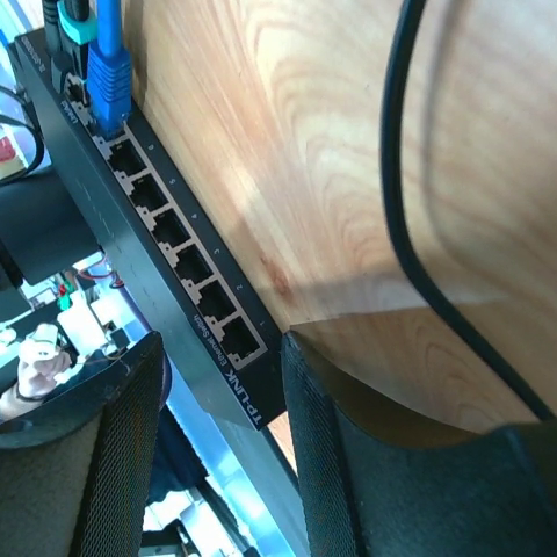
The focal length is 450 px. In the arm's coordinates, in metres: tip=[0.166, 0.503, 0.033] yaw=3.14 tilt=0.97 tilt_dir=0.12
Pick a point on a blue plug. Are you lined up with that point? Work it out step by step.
Blue plug: at (109, 63)
Spot straight below the gripper: (223, 337)
Error right in the picture ≈ -0.060 m
Error up in the picture ≈ 0.067 m
Picture right, in the arm's axes = (cos(yaw), sin(yaw)) = (cos(3.14), sin(3.14)) = (-1.000, 0.002)
Picture up, in the arm's axes = (-sin(yaw), cos(yaw)) = (-0.002, -1.000)
Move = error right * picture right + error up * picture up = -0.060 * (-1.000, 0.002) + 0.067 * (-0.002, -1.000) = (0.060, -0.067) m
Goal = tip + move = (0.166, 0.503) + (0.060, -0.067) = (0.226, 0.436) m
Length of the move = sqrt(0.060^2 + (-0.067)^2) = 0.090 m
Lined up (within 0.02 m)? 0.090 >= 0.02, so no
